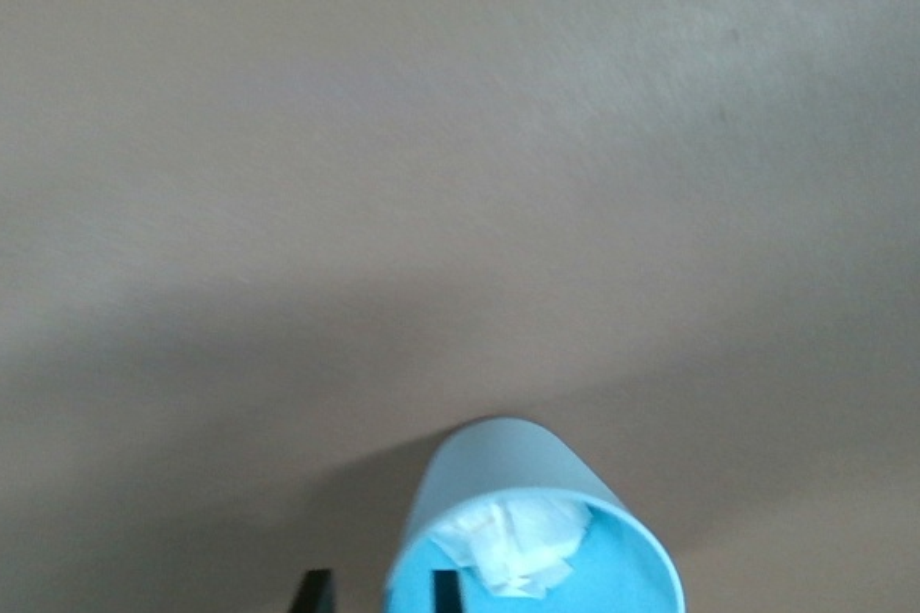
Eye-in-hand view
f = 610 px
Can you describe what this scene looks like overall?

A light blue cup with a crumpled white piece of paper or tissue inside sits on a plain grayish-brown surface. Soft shadows fall across the surface, and two dark gripper tips poke in at the bottom edge.

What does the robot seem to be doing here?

It seems to be reaching toward a cup with crumpled white material in it, perhaps to put something in or take something out.

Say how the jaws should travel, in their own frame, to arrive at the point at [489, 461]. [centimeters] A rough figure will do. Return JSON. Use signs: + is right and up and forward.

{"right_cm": 3, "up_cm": 3, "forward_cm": 2}

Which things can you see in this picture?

A blue cup, crumpled white paper or tissue, dark gripper tips, and a plain surface.

